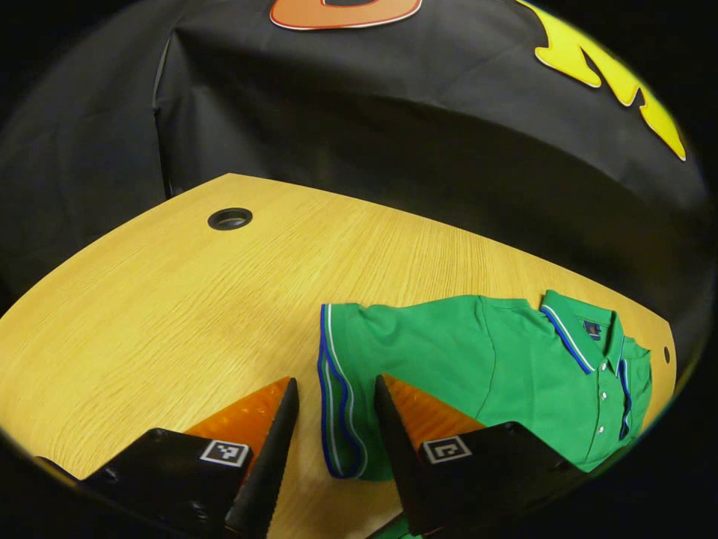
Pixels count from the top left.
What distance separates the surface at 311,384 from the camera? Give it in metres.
0.128 m
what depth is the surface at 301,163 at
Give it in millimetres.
358 mm
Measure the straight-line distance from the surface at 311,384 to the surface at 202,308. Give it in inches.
4.4 in
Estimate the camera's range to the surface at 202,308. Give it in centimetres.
16.1 cm
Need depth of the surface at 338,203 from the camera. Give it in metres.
0.322 m
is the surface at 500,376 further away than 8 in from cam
No
